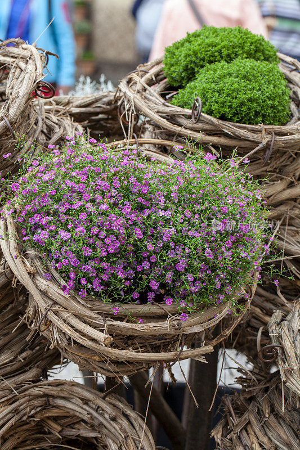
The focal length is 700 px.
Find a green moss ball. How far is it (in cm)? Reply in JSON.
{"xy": [240, 92], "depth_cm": 80.1}
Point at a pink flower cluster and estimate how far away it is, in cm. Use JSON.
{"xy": [140, 224], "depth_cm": 67.6}
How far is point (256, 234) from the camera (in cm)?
68.8
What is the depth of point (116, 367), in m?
0.67
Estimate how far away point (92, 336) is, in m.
0.64
